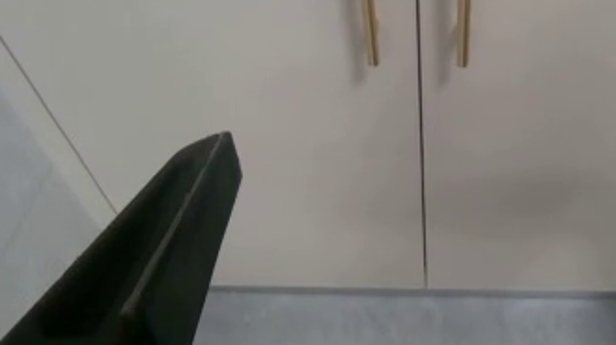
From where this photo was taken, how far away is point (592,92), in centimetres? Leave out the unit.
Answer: 55
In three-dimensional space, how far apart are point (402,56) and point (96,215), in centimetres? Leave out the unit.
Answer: 45
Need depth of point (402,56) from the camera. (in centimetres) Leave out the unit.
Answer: 55
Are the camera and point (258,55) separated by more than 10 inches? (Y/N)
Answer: Y
